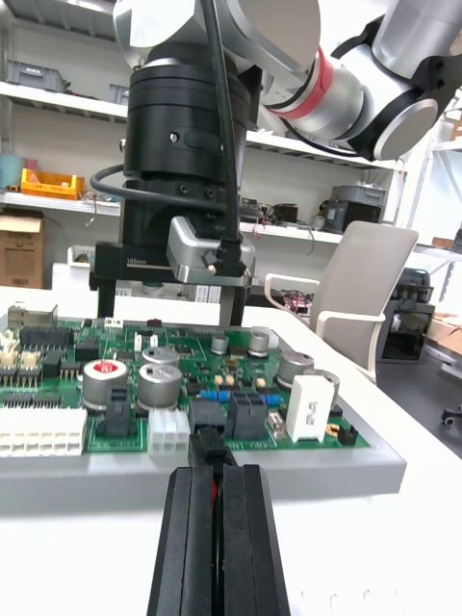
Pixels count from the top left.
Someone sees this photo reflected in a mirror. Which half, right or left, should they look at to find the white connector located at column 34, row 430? Right
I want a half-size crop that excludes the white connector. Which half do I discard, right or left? Left
